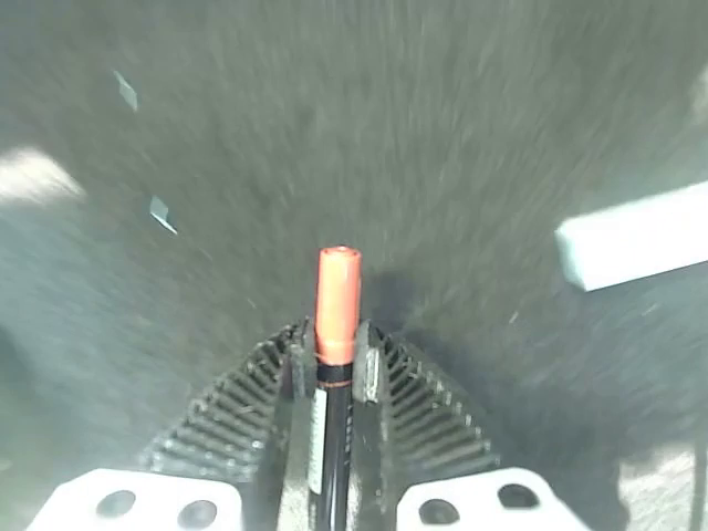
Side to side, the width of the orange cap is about 0.4 in.
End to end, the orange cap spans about 1.2 in.
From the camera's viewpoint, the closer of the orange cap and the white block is the orange cap.
